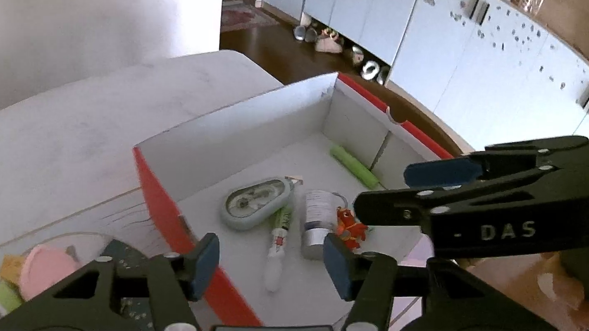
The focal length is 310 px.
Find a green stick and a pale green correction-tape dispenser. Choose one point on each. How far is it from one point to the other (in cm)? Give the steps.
Green stick: at (354, 165), depth ≈ 40.6 cm
Pale green correction-tape dispenser: at (255, 203), depth ≈ 33.4 cm
Offset across the image ≈ 13.6 cm
Depth offset = 40.6 - 33.4 = 7.2 cm
Straight-line distance = √(offset across the image² + depth offset²) = √(13.6² + 7.2²) = 15.4 cm
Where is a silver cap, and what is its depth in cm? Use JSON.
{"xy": [315, 223], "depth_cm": 31.7}
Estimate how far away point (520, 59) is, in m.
1.130
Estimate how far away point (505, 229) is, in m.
0.074
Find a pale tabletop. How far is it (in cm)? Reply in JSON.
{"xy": [67, 121], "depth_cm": 40.2}
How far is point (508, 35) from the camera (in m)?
1.144
